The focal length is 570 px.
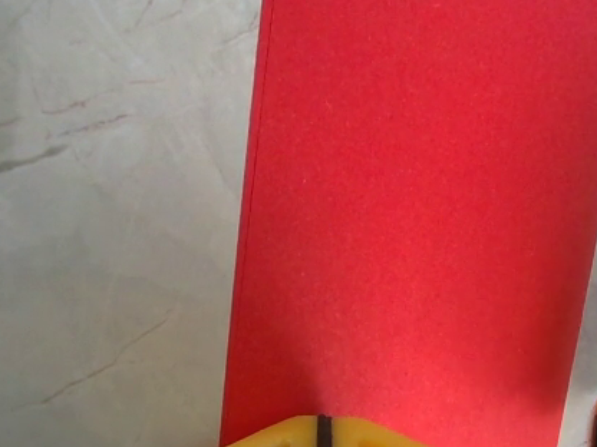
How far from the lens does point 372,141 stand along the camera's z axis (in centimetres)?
8.9

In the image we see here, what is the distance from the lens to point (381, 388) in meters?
0.10

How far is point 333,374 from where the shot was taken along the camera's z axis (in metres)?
0.09

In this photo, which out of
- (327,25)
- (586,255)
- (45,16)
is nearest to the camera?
(45,16)

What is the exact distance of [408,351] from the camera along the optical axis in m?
0.10

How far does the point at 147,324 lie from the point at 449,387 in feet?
0.22

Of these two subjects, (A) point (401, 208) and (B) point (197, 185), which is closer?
(B) point (197, 185)

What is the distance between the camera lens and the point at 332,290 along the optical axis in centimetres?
8.9

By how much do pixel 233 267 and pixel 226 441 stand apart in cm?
2.7

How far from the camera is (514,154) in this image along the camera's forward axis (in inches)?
4.38

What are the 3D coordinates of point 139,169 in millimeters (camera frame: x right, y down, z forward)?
(-19, -6, 69)

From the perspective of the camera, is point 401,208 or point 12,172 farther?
point 401,208

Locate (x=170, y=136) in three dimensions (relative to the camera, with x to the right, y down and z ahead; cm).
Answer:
(-1.6, -1.1, 7.0)

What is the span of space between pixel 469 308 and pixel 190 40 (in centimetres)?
7.5

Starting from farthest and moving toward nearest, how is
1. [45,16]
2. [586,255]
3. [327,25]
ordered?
[586,255] > [327,25] > [45,16]

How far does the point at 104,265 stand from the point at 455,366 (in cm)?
7.4

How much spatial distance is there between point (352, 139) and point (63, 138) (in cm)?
4.1

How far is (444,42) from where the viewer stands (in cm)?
9.4

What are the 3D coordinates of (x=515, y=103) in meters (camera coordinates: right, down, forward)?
(0.042, -0.023, 0.109)

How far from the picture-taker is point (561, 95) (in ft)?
0.38

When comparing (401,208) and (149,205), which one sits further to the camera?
(401,208)

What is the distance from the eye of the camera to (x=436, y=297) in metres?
0.10
